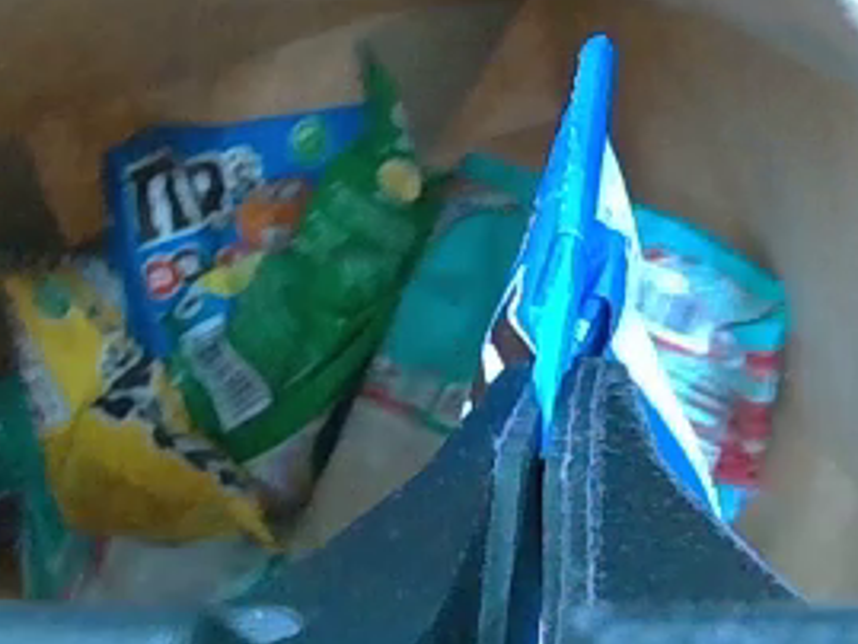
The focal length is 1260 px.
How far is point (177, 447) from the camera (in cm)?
35.3
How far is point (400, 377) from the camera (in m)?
0.383
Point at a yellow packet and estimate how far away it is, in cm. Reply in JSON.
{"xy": [135, 470], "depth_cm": 34.8}
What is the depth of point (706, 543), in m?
0.089
